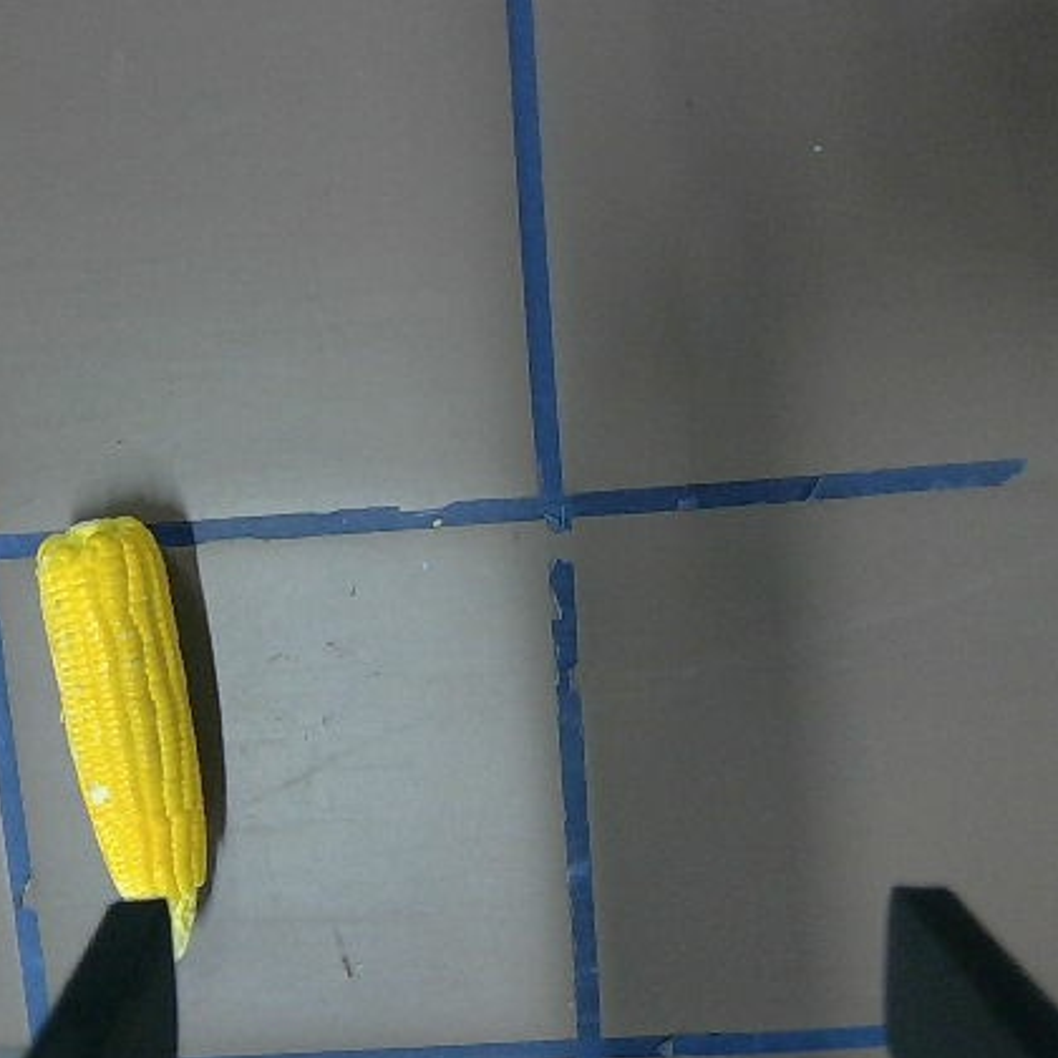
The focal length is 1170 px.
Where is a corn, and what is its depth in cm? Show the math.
Location: (102, 573)
Endpoints: (72, 750), (191, 728)
Size in pixels = √((191 − 72)² + (750 − 728)²) = 121 px
Physical size ≈ 4.6 cm
Distance = focal length × physical size / size in pixels = 1170 × 4.6 / 121 = 44.5 cm
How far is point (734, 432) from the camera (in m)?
0.470
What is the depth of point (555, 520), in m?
0.479
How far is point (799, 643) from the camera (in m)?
0.482
